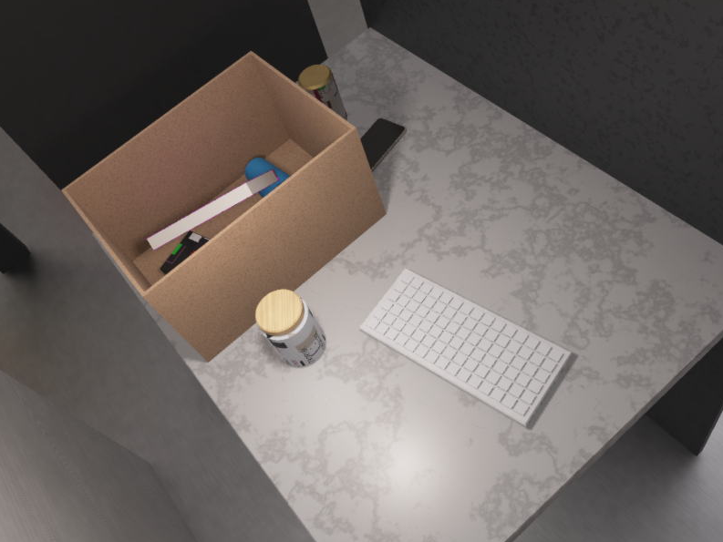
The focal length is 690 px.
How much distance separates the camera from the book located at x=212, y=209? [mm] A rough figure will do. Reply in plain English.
Roughly 1115 mm from the viewpoint.
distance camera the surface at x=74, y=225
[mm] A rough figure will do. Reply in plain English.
It's 2586 mm away.
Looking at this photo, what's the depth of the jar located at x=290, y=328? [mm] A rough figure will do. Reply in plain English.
Maybe 1012 mm.
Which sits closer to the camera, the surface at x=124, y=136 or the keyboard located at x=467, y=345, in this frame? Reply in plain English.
The keyboard located at x=467, y=345 is nearer.
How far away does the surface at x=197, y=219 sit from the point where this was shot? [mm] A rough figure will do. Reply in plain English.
Maybe 1125 mm.
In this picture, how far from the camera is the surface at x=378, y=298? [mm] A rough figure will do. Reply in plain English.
Approximately 1142 mm.
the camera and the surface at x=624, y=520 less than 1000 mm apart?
no
